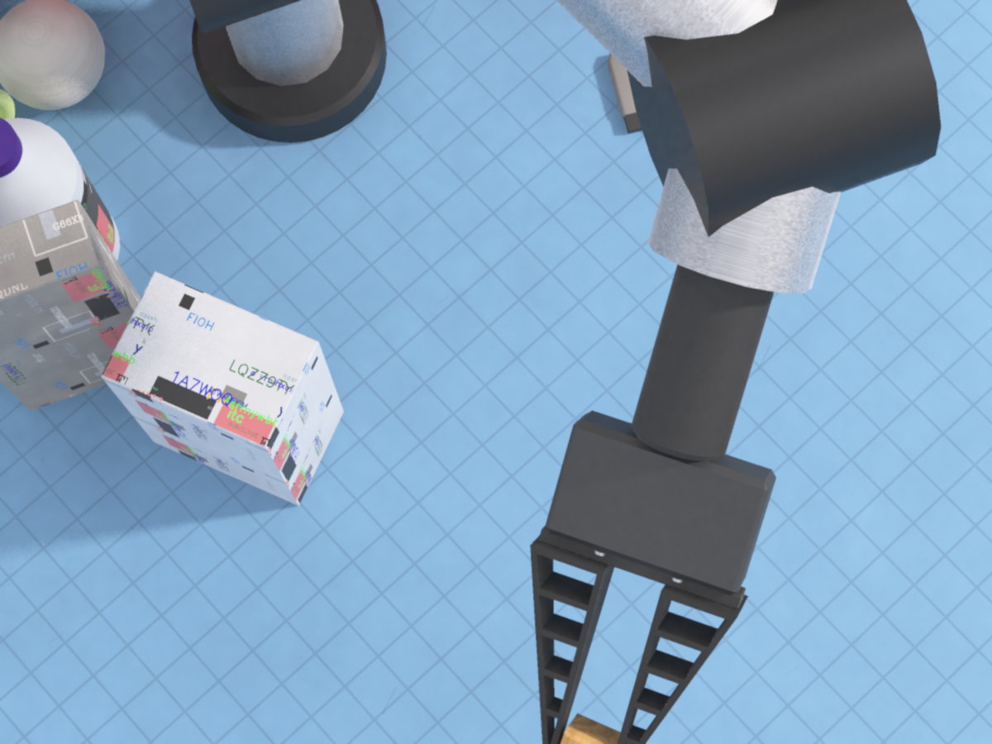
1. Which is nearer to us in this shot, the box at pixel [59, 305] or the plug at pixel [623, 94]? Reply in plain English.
Pretty sure it's the box.
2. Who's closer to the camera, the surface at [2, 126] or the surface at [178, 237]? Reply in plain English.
That would be the surface at [2, 126].
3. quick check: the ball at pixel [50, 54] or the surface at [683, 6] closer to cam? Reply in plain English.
I'd say the surface at [683, 6].
